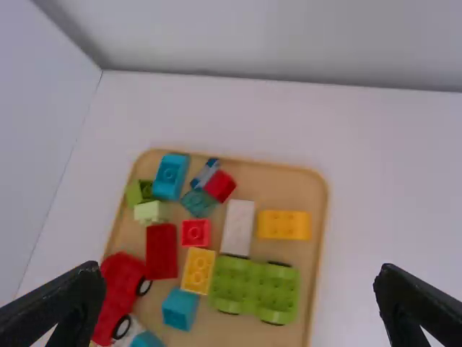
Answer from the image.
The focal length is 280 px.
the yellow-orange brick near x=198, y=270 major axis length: 0.049 meters
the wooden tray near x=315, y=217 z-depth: 0.333 meters
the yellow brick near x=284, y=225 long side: 0.063 meters
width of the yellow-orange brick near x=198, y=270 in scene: 0.034 meters
